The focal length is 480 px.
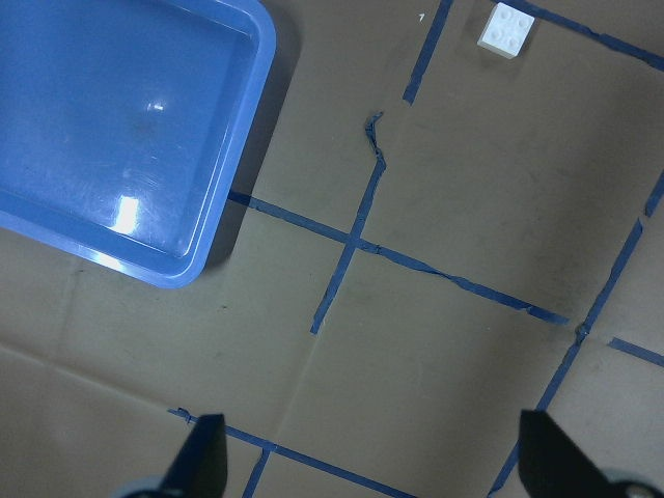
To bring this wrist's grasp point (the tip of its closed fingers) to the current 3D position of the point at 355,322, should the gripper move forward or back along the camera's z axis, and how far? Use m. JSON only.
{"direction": "forward", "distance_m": 0.312}

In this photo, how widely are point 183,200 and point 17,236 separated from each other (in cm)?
17.6

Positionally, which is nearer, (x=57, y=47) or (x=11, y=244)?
(x=57, y=47)

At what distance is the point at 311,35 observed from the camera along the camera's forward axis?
0.416 meters

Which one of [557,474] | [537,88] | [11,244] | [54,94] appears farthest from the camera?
[11,244]

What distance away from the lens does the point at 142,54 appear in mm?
429

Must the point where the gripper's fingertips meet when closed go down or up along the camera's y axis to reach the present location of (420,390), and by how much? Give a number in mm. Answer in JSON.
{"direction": "down", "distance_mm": 84}

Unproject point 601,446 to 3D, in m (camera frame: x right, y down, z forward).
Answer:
(0.269, 0.199, 0.483)

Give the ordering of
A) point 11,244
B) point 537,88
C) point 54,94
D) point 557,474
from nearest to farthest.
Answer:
point 557,474
point 537,88
point 54,94
point 11,244

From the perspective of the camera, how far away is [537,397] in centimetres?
47.6

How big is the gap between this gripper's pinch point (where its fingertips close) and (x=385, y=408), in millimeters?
348

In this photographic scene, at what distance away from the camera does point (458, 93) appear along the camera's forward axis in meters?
0.419

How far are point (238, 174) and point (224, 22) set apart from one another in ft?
0.429

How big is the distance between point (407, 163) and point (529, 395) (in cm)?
25.9

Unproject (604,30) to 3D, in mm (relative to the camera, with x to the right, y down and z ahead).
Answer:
(225, -182, 400)

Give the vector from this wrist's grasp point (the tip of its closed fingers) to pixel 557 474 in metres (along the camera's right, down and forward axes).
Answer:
(0.044, -0.002, -0.041)

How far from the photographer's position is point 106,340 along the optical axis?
49.6 cm

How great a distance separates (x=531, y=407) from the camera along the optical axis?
0.479 metres

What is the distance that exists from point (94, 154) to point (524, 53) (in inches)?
15.56

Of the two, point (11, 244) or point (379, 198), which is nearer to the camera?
point (379, 198)

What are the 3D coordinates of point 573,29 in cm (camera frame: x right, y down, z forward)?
(20.0, -18.3, 40.1)

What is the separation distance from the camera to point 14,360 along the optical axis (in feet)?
1.669

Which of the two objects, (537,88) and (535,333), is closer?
(537,88)

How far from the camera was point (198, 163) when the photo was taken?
0.448 meters

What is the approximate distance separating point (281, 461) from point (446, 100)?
0.397m

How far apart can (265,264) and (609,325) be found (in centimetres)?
33.2

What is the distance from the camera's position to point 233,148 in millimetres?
414
